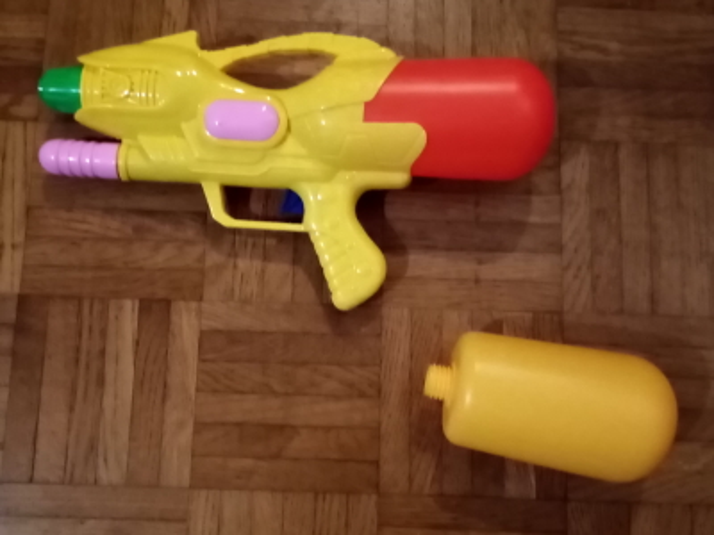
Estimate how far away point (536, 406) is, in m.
0.34
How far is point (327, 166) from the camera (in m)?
0.35
